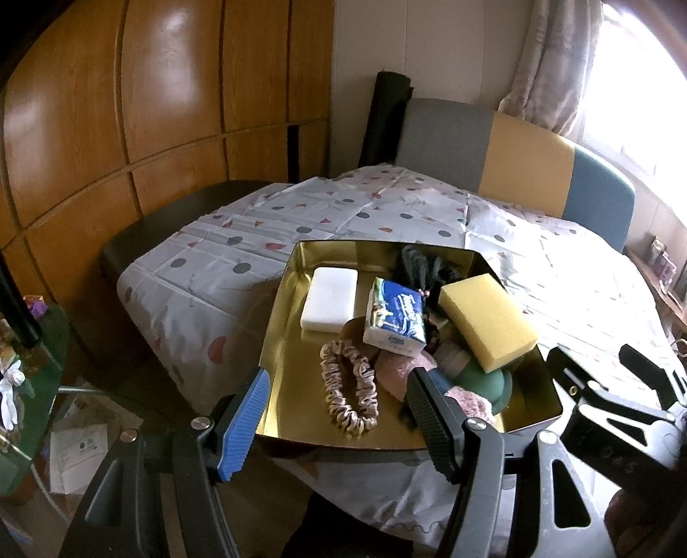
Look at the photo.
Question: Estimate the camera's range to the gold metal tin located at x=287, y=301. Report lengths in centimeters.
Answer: 31.3 cm

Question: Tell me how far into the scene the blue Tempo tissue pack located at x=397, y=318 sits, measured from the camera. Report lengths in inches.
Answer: 9.0 in

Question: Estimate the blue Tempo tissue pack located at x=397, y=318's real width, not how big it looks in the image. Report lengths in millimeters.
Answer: 56 mm

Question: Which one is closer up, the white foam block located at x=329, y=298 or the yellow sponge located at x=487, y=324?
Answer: The yellow sponge

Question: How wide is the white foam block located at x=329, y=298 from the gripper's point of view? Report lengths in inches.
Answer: 2.3 in

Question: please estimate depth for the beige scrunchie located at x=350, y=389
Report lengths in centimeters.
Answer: 23.0 cm

